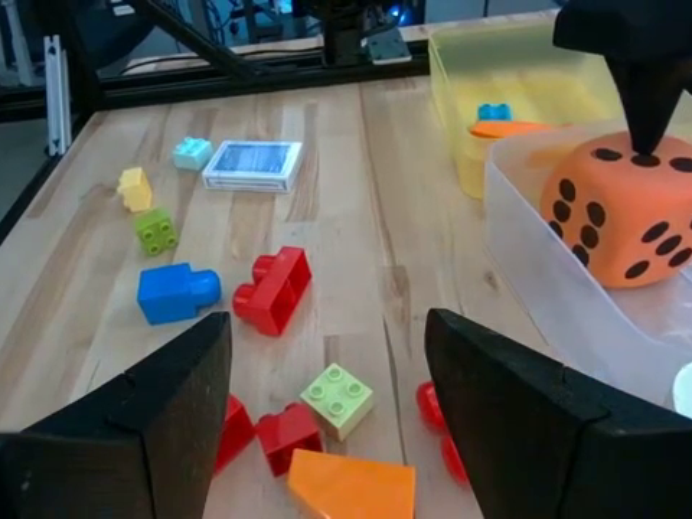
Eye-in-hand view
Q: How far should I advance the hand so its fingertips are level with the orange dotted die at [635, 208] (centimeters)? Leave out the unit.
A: 18
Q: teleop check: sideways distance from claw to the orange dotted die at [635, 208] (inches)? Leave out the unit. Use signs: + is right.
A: 8
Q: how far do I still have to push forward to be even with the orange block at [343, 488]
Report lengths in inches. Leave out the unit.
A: 3
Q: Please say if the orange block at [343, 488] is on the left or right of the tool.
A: right
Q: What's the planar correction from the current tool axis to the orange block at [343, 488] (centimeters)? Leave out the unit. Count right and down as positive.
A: [1, 13]
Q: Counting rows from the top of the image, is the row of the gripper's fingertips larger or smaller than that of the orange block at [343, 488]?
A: smaller
